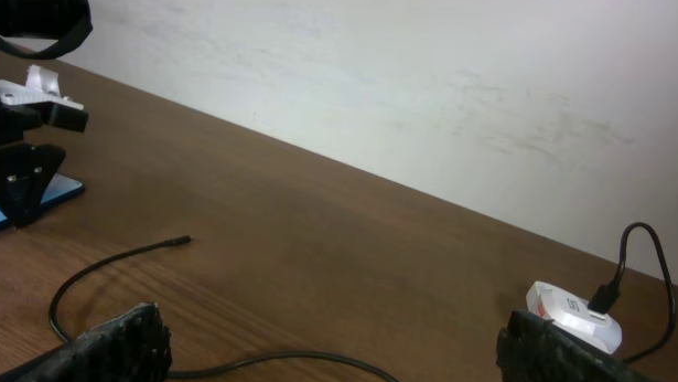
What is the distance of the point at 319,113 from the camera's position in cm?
64.2

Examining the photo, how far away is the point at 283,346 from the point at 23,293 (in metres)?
0.207

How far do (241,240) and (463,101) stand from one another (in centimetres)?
39.8

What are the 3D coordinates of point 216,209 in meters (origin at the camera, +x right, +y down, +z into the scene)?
(-0.150, 0.022, 0.437)

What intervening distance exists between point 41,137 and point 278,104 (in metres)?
0.355

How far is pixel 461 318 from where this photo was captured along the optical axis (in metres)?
0.373

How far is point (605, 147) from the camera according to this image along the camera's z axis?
529 millimetres

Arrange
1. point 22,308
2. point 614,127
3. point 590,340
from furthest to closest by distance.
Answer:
point 614,127, point 590,340, point 22,308

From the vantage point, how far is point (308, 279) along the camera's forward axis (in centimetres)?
36.8

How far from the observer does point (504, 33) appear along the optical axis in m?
0.514

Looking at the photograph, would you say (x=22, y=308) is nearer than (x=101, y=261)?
Yes

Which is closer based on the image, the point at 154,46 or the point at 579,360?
the point at 579,360

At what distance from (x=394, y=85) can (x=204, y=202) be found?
0.349 m

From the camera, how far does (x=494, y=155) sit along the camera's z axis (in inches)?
22.82

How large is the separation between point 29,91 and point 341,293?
1.166 feet

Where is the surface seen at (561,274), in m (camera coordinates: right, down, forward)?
(0.317, 0.119, 0.507)

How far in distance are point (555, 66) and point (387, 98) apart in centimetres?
24.6

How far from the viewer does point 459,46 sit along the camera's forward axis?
53.8 centimetres

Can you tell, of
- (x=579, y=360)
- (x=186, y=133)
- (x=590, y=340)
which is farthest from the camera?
(x=186, y=133)

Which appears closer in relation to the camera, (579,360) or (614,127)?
(579,360)

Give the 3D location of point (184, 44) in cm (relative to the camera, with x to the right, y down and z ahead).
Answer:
(-29.2, -27.6, 67.2)

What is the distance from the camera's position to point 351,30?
0.575 metres

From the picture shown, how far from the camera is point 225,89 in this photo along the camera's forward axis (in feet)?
2.235
